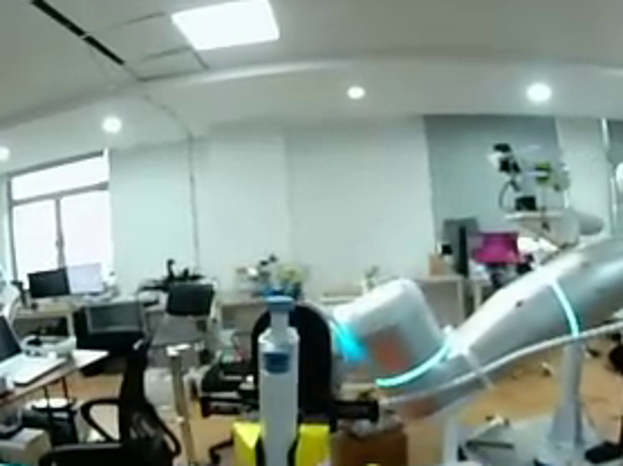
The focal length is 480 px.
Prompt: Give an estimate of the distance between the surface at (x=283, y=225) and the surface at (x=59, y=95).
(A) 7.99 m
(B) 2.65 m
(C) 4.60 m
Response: B

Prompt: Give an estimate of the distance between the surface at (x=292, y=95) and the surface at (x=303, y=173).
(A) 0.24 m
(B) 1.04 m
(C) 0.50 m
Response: B

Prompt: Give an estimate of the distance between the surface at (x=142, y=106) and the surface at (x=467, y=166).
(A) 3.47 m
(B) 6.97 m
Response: A

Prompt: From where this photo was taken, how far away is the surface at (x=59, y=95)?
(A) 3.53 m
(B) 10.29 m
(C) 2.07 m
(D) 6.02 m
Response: A

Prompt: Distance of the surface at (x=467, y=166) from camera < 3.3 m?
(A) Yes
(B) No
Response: B

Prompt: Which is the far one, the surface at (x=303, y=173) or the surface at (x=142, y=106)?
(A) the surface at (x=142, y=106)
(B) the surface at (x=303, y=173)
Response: B

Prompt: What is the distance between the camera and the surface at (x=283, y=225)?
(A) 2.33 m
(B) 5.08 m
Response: B

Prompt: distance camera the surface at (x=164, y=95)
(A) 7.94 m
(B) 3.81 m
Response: B

